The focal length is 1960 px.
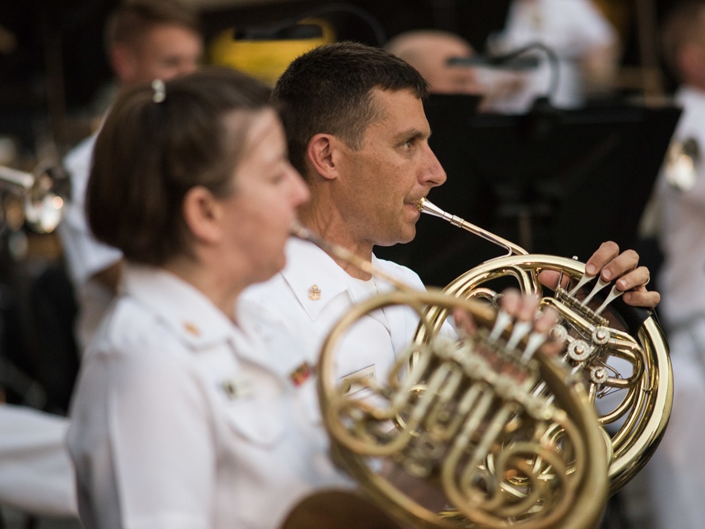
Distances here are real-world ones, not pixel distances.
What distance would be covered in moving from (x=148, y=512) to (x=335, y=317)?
128 centimetres

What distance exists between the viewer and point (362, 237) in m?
3.99

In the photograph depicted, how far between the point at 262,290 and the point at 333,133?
0.35 m

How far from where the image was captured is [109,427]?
268 centimetres

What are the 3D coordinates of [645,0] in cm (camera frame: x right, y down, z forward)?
(227, -204, 1517)

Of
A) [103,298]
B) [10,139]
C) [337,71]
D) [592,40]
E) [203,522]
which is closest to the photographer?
[203,522]

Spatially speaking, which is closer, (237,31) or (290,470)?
(290,470)

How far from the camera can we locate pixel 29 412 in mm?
5760

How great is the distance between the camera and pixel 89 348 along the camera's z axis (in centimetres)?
288

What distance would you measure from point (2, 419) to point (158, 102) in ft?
9.03

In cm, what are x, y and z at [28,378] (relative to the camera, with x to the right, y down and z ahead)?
(-174, 61, 1051)

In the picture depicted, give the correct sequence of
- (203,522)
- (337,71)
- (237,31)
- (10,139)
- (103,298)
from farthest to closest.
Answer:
(10,139) → (103,298) → (237,31) → (337,71) → (203,522)

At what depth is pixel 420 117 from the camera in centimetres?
395

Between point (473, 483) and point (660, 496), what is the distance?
148 inches

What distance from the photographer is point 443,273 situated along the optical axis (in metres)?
4.66

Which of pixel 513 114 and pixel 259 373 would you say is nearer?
pixel 259 373

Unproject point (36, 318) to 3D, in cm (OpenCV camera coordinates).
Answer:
(-126, 21, 780)

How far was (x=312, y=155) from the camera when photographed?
13.0 feet

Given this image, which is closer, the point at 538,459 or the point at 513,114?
the point at 538,459

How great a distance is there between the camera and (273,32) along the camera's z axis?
491cm

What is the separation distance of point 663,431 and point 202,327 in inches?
43.7

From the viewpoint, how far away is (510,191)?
530 cm

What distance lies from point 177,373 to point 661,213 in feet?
17.8
